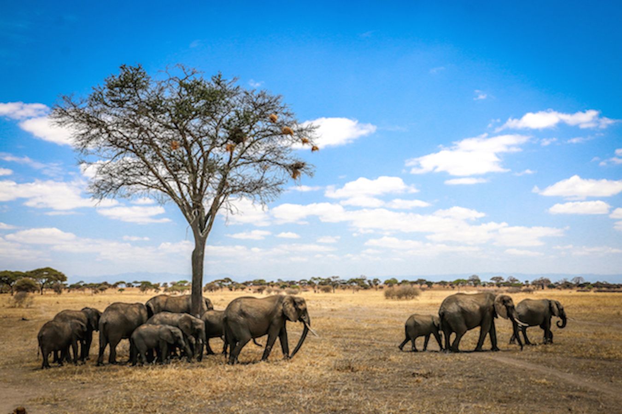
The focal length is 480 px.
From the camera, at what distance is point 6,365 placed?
1467 centimetres

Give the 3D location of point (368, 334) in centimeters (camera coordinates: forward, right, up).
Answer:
(2220, 269, -596)

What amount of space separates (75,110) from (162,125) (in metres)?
3.73

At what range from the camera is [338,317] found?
1275 inches

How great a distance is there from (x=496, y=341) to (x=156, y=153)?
16164 mm

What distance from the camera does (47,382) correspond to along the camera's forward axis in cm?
1200

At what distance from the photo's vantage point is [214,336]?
1672 centimetres

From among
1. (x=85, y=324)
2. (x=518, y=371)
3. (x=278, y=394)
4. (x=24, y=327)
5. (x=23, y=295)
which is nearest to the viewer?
(x=278, y=394)

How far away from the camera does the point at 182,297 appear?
1908cm

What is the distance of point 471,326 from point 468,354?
105cm

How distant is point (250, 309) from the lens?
567 inches

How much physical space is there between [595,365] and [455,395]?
622cm

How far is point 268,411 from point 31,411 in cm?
467

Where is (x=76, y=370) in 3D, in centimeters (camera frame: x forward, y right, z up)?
(1339, -659, -459)

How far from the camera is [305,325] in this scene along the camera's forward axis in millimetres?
15133

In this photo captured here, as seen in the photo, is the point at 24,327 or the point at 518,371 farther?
the point at 24,327

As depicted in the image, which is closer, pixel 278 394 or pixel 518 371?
pixel 278 394

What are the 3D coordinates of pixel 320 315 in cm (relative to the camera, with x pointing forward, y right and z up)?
(3422, 71, -782)

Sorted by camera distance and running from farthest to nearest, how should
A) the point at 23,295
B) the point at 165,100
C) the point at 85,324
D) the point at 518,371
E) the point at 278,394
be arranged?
the point at 23,295
the point at 165,100
the point at 85,324
the point at 518,371
the point at 278,394

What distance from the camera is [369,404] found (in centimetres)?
948

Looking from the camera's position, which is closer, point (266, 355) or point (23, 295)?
point (266, 355)

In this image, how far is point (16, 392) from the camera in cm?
1107

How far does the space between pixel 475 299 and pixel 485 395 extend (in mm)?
6958
